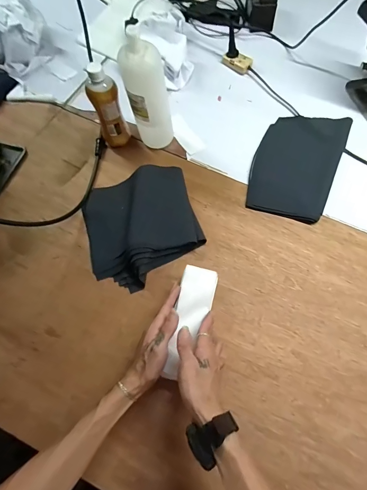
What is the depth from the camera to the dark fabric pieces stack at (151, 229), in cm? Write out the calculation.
Opposite edges: (90, 265), (200, 225)
Actual size across the view ≈ 23.8 cm
Size in the image = √((200 − 90)² + (265 − 225)²) = 117 px
Focal length ≈ 300 px
Distance from the camera = focal length × actual size ÷ size in the image = 300 × 23.8 ÷ 117 = 61.0 cm
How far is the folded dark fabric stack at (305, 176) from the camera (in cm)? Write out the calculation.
Opposite edges: (310, 117), (281, 216)
Actual size across the view ≈ 24.2 cm
Size in the image = √((310 − 281)² + (216 − 117)²) = 103 px
Distance from the camera = focal length × actual size ÷ size in the image = 300 × 24.2 ÷ 103 = 70.5 cm
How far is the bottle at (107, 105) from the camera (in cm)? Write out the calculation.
Opposite edges: (90, 62), (123, 146)
Actual size across the view ≈ 19.3 cm
Size in the image = √((123 − 90)² + (146 − 62)²) = 90 px
Distance from the camera = focal length × actual size ÷ size in the image = 300 × 19.3 ÷ 90 = 64.3 cm
